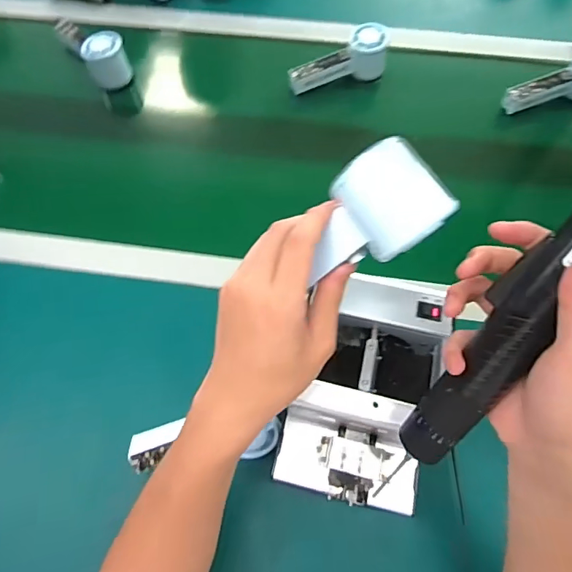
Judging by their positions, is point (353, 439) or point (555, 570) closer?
point (555, 570)

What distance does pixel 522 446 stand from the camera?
295mm

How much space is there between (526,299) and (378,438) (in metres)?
0.209

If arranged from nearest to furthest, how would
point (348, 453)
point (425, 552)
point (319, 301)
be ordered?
1. point (319, 301)
2. point (348, 453)
3. point (425, 552)

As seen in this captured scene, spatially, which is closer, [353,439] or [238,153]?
[353,439]

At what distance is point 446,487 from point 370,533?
3.60 inches

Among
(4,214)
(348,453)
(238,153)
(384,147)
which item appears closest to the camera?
(384,147)

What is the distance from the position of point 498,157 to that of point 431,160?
0.396ft

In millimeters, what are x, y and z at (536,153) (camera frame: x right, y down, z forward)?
(449, -238, 823)

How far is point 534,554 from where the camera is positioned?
1.086 feet

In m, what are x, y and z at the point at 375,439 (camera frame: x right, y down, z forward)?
(0.080, 0.137, 0.424)

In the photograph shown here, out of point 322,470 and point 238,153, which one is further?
point 238,153

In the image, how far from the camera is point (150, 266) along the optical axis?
605mm

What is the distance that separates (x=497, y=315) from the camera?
0.931 feet

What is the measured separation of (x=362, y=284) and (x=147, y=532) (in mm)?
264

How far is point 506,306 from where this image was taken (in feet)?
0.911

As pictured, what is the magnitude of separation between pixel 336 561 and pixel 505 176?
73.0 centimetres

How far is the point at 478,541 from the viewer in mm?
451

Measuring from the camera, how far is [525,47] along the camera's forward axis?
0.668 meters

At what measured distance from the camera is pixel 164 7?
78.5 centimetres

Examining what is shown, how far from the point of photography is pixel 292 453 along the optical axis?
422 mm

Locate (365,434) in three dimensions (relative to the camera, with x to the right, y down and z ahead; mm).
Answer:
(71, 133, 426)
